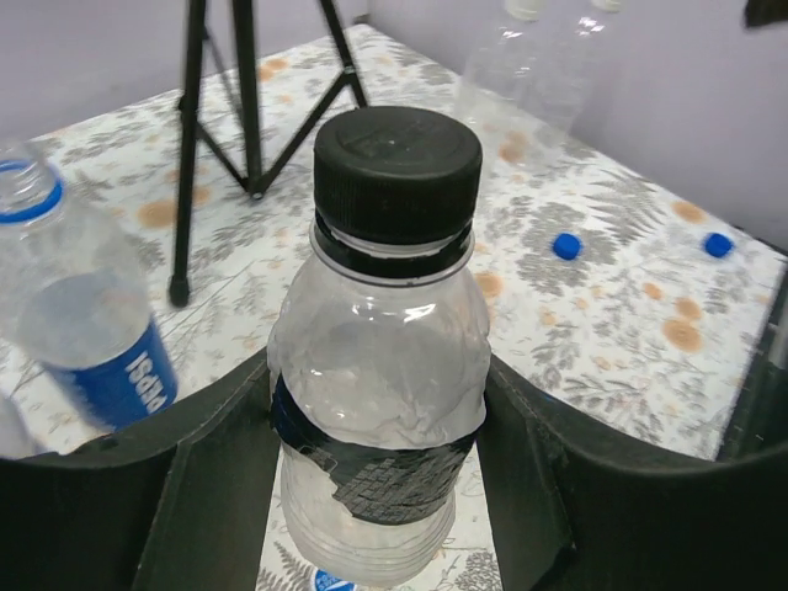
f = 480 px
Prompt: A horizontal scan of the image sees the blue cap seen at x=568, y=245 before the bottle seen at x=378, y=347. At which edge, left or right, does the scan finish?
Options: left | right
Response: left

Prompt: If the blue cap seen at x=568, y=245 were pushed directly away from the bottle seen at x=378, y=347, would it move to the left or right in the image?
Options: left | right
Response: right

